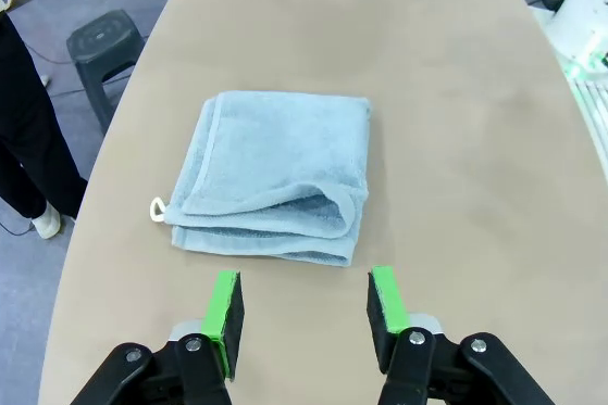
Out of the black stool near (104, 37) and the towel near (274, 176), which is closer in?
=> towel
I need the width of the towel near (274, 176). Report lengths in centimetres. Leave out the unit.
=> 18.4
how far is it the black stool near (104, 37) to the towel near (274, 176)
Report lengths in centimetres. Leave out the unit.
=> 122.9
